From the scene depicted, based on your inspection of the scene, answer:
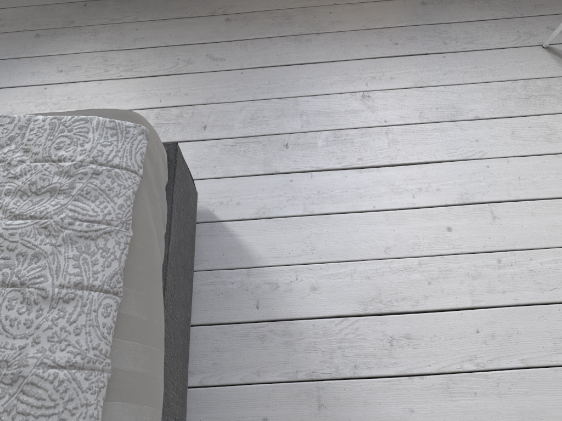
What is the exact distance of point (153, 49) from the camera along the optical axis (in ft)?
6.73

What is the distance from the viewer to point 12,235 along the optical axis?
3.05 ft

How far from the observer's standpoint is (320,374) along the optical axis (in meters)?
1.34

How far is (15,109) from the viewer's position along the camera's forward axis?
75.8 inches

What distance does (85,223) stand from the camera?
96 centimetres

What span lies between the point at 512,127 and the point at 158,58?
55.2 inches

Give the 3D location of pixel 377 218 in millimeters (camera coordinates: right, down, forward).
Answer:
(312, 33, 1574)

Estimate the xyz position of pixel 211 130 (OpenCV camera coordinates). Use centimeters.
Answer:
(-26, -29, 181)

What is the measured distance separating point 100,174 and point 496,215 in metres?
1.20

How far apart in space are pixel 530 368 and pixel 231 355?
0.83m

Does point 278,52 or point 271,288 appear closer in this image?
point 271,288

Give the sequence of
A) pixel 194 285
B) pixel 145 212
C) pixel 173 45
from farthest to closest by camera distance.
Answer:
pixel 173 45
pixel 194 285
pixel 145 212

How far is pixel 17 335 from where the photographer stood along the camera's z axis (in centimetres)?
83

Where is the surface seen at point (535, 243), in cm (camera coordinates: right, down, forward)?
(78, 11, 150)

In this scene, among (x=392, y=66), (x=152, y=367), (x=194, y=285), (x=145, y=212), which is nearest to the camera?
(x=152, y=367)

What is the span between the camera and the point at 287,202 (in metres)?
1.63

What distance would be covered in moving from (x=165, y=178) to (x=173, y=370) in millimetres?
484

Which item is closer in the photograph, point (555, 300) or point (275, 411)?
point (275, 411)

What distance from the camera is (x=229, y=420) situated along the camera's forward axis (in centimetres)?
130

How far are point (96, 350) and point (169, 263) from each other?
1.27ft

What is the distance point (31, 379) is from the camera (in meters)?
0.79

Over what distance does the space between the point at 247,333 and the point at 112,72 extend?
1242mm
